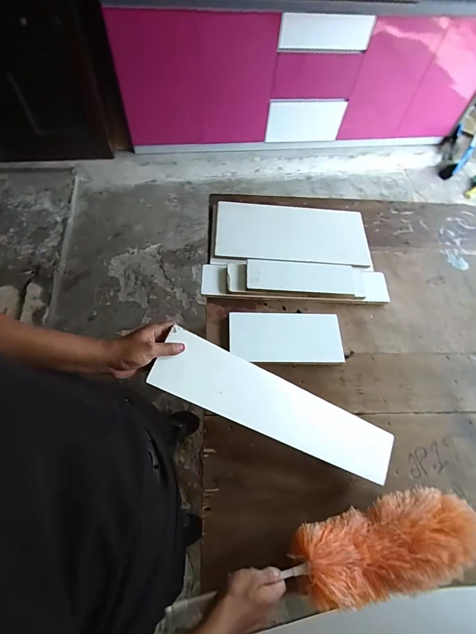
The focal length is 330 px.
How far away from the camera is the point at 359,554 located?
55.2 cm

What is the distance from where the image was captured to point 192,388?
56.2 centimetres

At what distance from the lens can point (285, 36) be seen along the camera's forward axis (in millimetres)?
1649

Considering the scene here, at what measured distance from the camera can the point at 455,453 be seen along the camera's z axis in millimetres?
805

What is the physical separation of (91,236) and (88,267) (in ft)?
0.87

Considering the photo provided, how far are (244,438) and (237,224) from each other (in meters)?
0.64

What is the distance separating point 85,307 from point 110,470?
1.66m

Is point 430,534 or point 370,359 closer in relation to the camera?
point 430,534

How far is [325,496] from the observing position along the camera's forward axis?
0.71 m

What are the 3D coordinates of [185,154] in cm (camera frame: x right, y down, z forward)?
(-35.4, -109.4, 220.0)

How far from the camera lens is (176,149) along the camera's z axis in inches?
86.05

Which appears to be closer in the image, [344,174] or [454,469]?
[454,469]

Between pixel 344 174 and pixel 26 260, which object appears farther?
pixel 344 174

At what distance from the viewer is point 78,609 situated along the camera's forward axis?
10.20 inches

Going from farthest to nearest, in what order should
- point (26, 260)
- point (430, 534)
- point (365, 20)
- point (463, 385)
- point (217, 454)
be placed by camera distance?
point (26, 260) → point (365, 20) → point (463, 385) → point (217, 454) → point (430, 534)

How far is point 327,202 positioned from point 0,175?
87.05 inches

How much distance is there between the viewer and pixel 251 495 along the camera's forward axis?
716 millimetres

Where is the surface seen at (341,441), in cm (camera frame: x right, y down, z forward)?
(21.2, 25.5, 66.8)

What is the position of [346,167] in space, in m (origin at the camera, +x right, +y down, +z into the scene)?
(0.772, -1.065, 2.321)

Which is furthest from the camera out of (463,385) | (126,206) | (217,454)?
(126,206)

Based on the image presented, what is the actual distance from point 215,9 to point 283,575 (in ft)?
7.01

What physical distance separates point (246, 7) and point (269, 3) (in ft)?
0.36

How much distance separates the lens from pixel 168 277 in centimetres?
191.1
